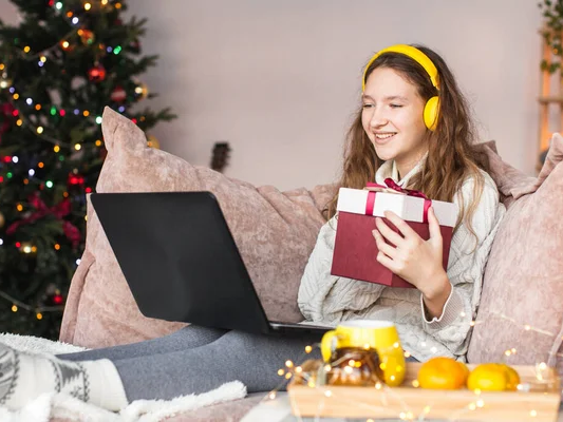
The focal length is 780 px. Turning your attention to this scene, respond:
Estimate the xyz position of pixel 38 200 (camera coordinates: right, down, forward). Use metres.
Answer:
(-1.04, -0.04, 3.36)

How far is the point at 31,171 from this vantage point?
337cm

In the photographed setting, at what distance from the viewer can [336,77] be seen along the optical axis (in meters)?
4.23

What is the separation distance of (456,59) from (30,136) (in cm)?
211

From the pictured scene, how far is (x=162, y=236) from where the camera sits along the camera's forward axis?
1.35 metres

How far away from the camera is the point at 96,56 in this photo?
138 inches

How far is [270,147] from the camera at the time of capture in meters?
4.38

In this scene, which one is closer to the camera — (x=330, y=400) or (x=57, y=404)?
(x=330, y=400)

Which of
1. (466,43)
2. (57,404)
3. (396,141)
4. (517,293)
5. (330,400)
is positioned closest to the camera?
(330,400)

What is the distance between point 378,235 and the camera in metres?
1.40

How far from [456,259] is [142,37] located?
3.36 meters

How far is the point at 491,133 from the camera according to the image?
3910 millimetres

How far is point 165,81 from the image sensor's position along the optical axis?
179 inches

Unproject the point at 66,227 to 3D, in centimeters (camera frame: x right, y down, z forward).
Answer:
(-93, 7, 336)

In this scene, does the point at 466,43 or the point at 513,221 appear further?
the point at 466,43

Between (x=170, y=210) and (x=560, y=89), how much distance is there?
294 cm

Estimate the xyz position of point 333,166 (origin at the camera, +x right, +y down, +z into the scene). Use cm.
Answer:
(28, -24, 422)

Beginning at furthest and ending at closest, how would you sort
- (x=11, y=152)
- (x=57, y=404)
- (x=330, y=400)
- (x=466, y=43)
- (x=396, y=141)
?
(x=466, y=43) → (x=11, y=152) → (x=396, y=141) → (x=57, y=404) → (x=330, y=400)

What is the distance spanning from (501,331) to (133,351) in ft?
2.30

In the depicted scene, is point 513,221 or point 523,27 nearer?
point 513,221

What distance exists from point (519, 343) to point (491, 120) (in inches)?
107

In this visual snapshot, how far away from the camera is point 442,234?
1453 millimetres

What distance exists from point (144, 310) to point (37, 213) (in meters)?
1.90
